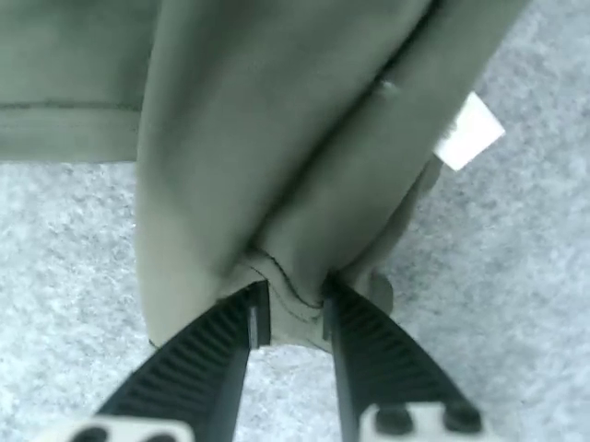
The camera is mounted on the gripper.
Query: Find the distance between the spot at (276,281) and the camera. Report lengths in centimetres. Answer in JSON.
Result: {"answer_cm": 14.8}
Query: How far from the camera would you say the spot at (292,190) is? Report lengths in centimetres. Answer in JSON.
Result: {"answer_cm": 14.0}
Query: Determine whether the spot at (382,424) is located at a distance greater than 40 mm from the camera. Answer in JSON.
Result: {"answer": true}
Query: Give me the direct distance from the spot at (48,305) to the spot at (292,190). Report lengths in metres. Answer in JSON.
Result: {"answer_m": 0.113}
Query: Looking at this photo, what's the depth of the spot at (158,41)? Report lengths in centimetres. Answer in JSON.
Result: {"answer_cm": 12.8}
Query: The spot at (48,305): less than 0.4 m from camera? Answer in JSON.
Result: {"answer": true}
